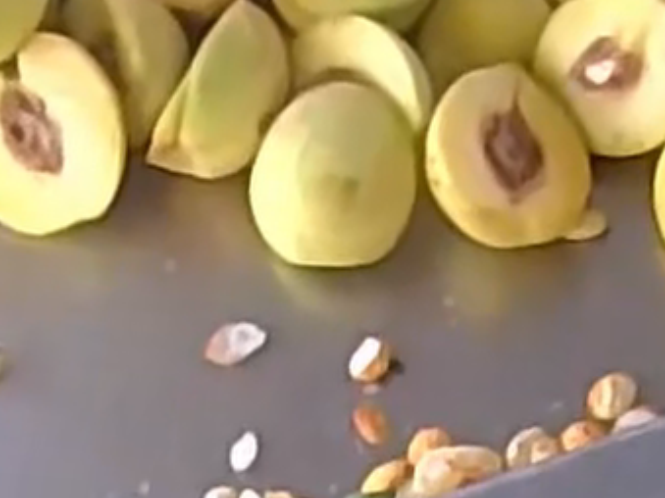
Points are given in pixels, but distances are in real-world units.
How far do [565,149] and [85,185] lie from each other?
16.1cm

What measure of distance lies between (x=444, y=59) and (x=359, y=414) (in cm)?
13.2

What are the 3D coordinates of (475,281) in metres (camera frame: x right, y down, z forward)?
(0.048, 0.011, 0.501)

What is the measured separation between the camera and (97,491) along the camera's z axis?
474 millimetres

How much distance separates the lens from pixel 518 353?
479mm

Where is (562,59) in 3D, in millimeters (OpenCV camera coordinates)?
(78, -65, 509)

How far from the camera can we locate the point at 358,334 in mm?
492

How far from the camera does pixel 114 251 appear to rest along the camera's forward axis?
1.736 feet

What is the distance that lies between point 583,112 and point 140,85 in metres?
0.15

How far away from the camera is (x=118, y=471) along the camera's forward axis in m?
0.48

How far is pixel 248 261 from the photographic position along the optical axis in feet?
1.70

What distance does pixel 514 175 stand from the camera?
0.48 metres

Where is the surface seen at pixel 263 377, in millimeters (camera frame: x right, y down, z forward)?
(-21, 41, 487)

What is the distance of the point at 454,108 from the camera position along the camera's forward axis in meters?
0.48

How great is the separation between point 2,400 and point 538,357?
0.17m

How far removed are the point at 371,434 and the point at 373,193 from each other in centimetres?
7.6

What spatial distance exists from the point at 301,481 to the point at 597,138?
0.15 m

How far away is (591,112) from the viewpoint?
1.662 feet
